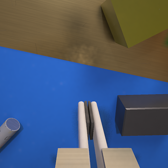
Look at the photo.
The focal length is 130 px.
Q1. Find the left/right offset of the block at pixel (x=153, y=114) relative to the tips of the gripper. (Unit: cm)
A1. right by 8 centimeters

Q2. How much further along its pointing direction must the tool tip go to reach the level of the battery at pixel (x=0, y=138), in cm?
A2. roughly 4 centimeters

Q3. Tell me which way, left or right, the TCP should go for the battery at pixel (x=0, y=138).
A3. left

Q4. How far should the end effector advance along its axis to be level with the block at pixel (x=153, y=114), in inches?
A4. roughly 1 inch

